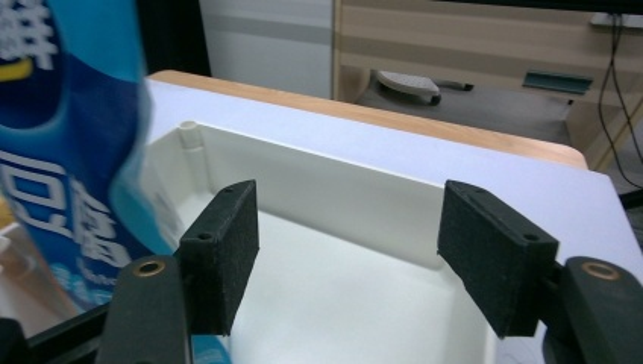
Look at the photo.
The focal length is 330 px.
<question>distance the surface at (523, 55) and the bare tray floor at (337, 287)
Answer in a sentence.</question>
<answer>I'd say 134.4 cm.</answer>
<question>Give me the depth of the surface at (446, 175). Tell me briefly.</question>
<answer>39.1 cm or so.</answer>
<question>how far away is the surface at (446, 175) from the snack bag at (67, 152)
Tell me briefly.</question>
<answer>About 36.1 cm.</answer>
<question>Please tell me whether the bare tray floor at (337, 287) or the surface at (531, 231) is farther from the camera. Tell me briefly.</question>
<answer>Farther: the bare tray floor at (337, 287)</answer>
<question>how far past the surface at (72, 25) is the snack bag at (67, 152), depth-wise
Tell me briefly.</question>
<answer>Close to 2.2 cm.</answer>
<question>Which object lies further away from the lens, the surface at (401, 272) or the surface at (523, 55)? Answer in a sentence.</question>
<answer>The surface at (523, 55) is the more distant one.</answer>
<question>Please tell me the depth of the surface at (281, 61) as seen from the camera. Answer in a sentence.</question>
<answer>The depth is 162.6 cm.</answer>
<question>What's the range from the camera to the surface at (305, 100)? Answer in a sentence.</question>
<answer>The depth is 59.4 cm.</answer>
